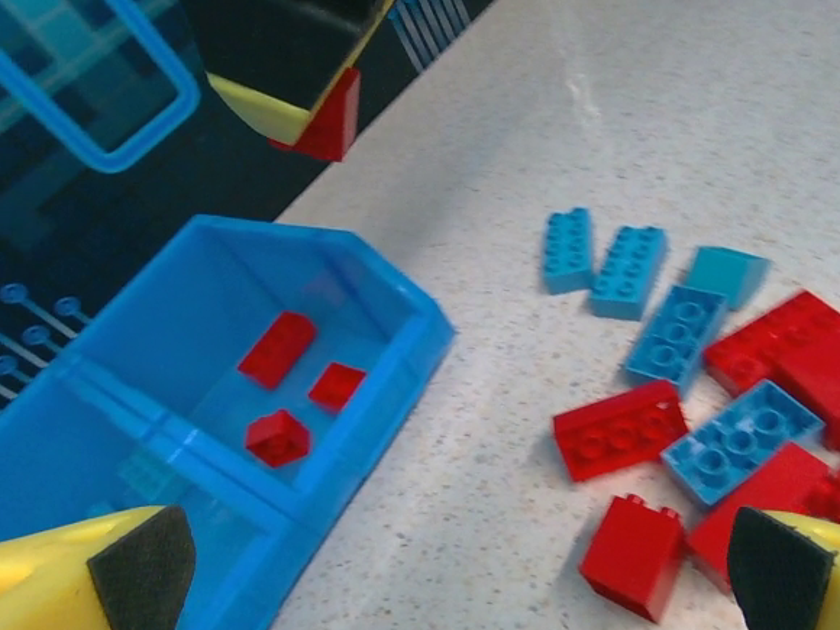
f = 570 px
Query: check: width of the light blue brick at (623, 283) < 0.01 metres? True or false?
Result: false
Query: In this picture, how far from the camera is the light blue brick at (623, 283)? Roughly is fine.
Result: Depth: 35 centimetres.
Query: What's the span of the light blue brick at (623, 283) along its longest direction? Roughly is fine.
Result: Probably 6 centimetres.
